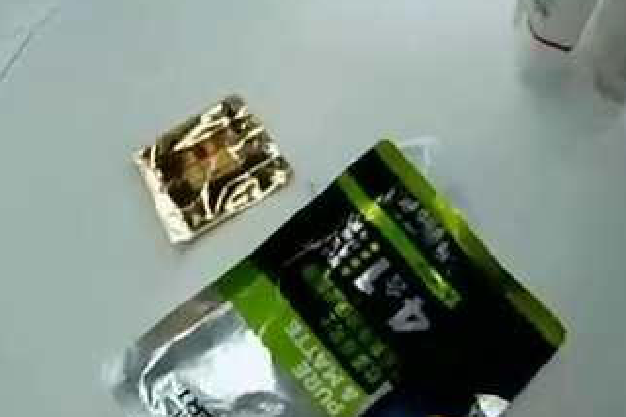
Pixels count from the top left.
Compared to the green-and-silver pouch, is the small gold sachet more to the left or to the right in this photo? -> left
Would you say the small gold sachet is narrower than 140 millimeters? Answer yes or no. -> yes
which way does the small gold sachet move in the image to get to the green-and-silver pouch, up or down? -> down
